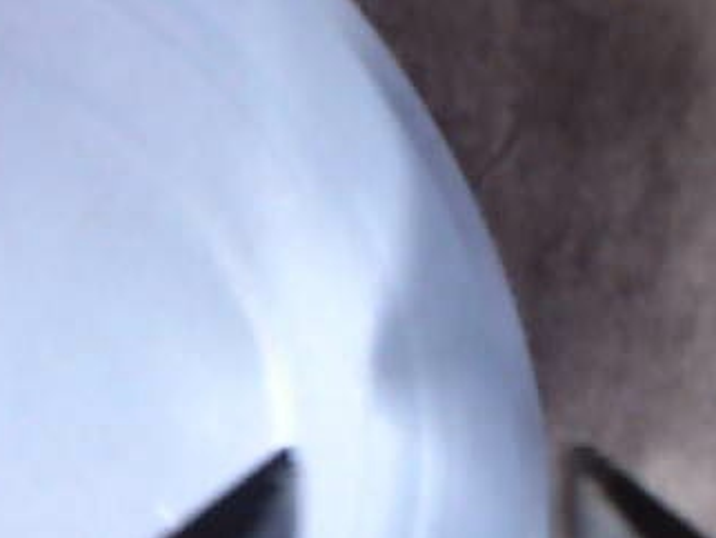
Operator: What's the depth of the blue plate at <10, 194> in this frame?
Robot: 0.16 m
Operator: What's the depth of the spot at pixel <443, 401> in this frame?
Robot: 0.15 m
Operator: What's the depth of the spot at pixel <250, 67> in this frame?
Robot: 0.14 m
Operator: What's the depth of the spot at pixel <568, 341> in this frame?
Robot: 0.14 m
Operator: What's the depth of the spot at pixel <81, 532> in this frame?
Robot: 0.18 m
Operator: What's the depth of the spot at pixel <472, 127> in this frame?
Robot: 0.14 m
